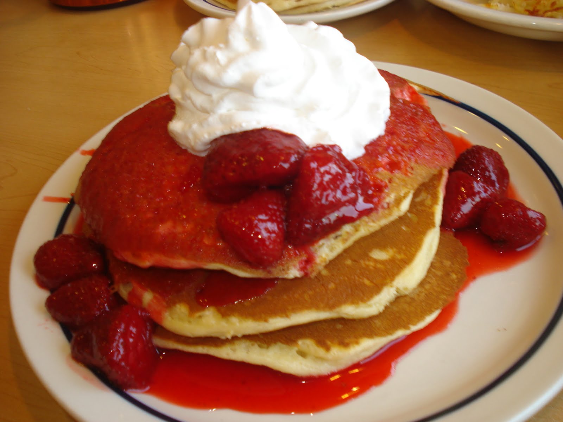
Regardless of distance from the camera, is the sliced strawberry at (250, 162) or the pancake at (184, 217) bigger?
pancake
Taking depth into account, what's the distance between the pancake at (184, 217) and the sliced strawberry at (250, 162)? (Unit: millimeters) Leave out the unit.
31
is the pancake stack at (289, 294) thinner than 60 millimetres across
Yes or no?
No
